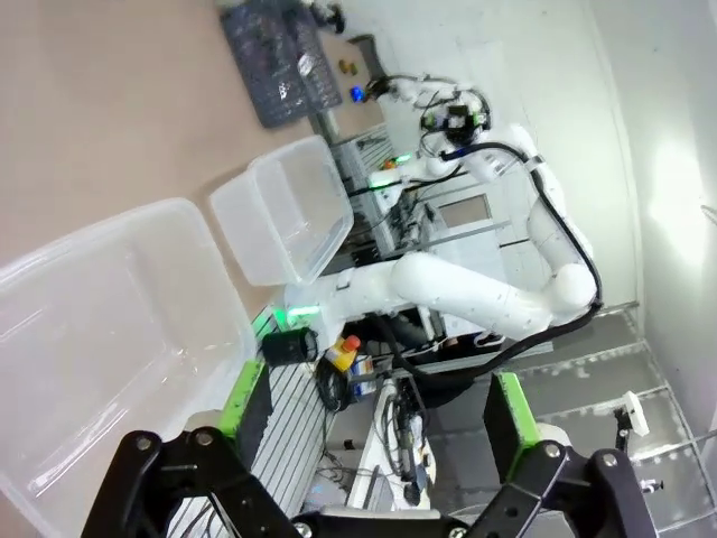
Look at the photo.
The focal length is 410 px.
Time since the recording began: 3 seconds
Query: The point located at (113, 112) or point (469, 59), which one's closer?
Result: The point located at (113, 112), it seems.
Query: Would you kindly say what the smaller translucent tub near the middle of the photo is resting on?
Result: The smaller translucent tub is on the tan-coloured tabletop.
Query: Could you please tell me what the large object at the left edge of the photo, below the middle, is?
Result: It is a clear, empty plastic container.
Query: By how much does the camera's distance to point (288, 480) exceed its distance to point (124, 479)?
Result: 0.757 meters behind.
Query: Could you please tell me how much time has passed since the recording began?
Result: 3 seconds
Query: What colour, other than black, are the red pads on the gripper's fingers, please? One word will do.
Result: Green
